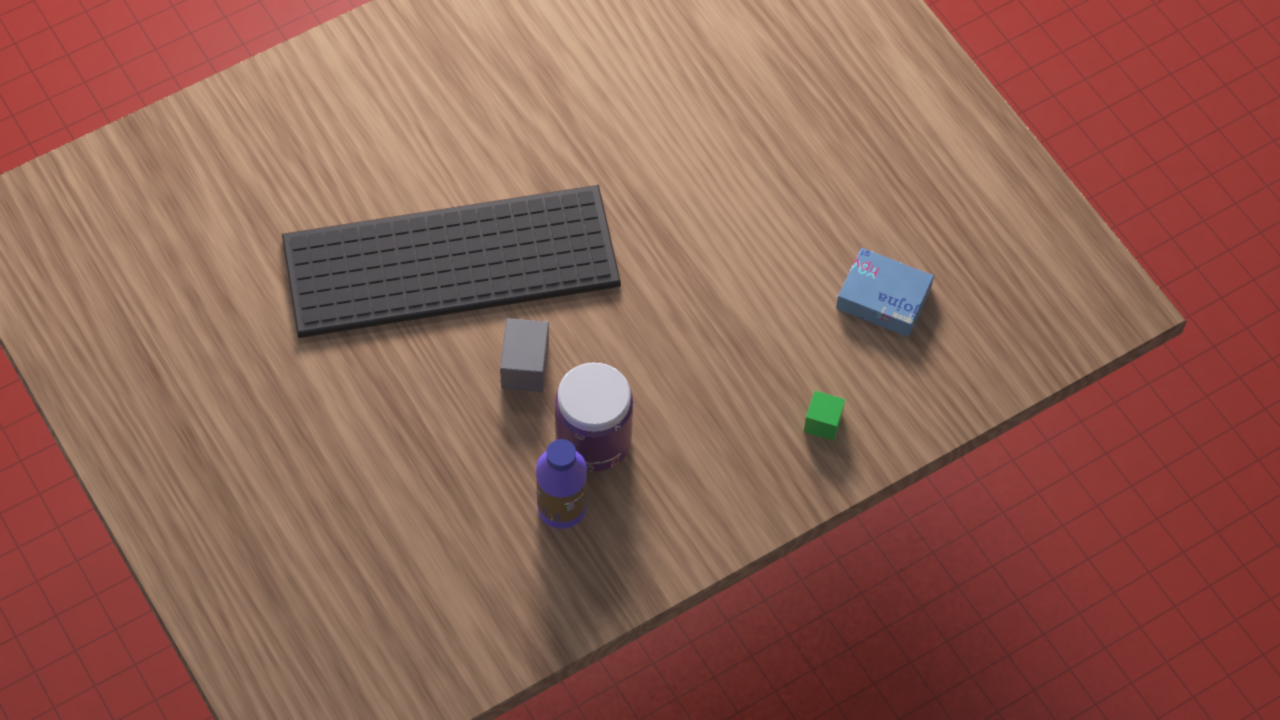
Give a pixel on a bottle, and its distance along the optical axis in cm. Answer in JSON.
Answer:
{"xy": [561, 485], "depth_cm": 270.2}

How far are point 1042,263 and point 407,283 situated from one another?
0.70 m

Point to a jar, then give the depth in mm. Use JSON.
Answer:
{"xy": [595, 414], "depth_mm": 2731}

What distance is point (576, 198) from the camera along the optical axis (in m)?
2.96

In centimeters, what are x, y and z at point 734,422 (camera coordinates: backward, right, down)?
(-284.8, 10.2, 6.7)

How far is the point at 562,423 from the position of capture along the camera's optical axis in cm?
274.8

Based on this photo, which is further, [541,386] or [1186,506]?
[1186,506]

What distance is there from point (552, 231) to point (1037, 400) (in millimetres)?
564

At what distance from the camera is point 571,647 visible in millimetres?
2716

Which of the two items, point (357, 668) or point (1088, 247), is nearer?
point (357, 668)

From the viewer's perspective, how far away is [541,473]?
2708 mm

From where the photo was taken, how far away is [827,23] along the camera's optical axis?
122.42 inches

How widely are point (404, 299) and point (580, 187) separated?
24.2 centimetres

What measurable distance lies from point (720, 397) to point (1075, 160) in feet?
4.01

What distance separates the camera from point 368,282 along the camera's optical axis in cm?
290.7

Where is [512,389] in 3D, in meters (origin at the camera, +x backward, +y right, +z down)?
(-2.860, -0.138, 0.032)

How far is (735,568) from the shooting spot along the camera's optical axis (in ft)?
9.07

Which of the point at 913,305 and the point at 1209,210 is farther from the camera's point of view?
the point at 1209,210

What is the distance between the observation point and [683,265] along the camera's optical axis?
2943 mm
